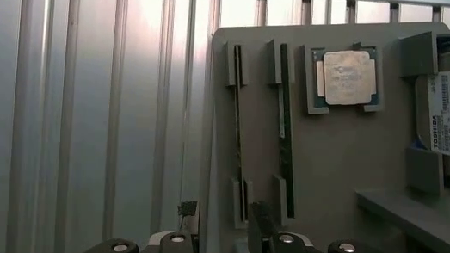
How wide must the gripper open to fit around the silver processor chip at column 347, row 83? About 0.047 m
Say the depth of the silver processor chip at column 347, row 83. About 0.275 m
